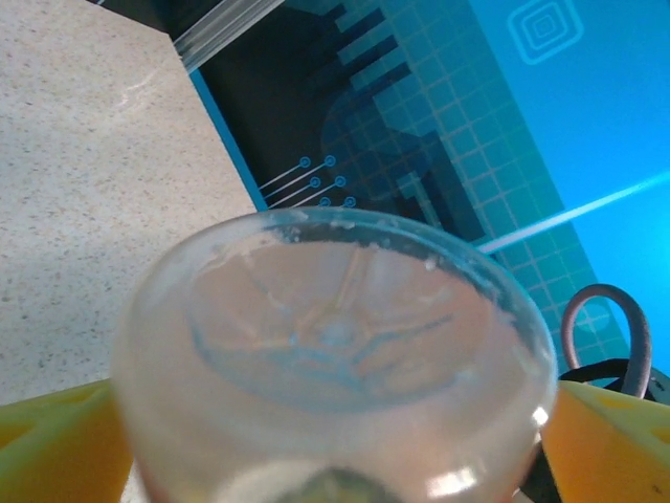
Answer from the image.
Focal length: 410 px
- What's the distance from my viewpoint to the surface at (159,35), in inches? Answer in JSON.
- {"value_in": 24.0}
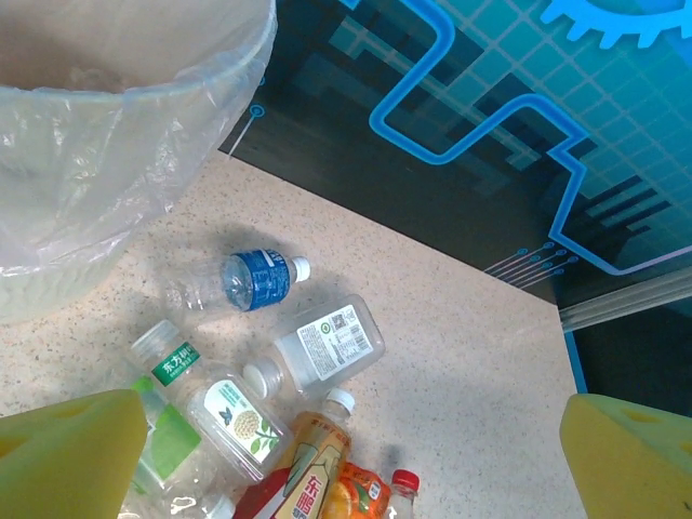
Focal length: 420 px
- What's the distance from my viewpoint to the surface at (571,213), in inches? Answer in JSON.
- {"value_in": 25.0}
